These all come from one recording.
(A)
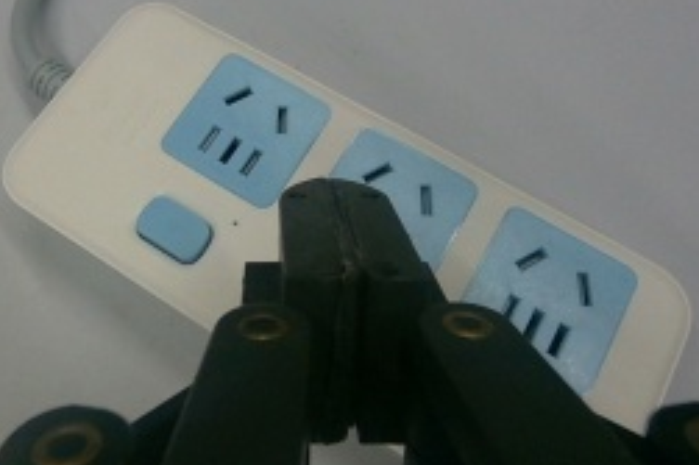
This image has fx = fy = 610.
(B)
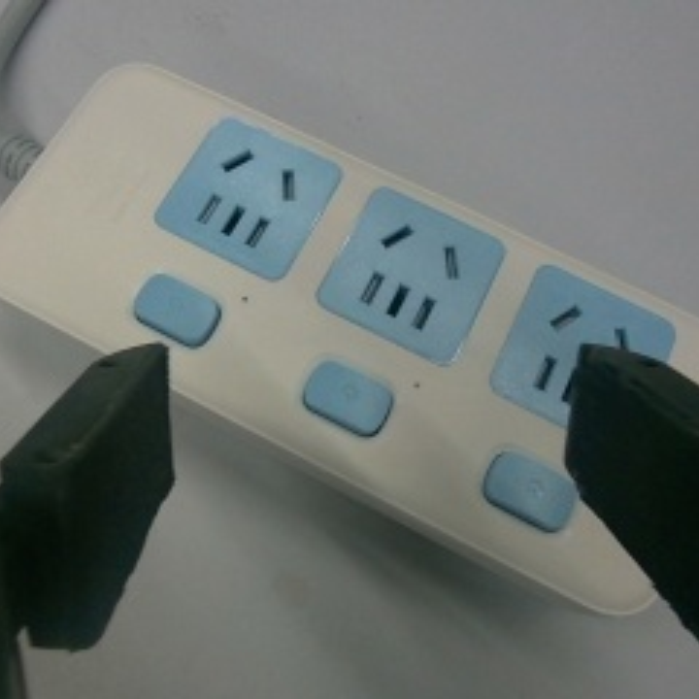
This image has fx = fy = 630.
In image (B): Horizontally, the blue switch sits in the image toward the right.
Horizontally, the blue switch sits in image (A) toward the left.
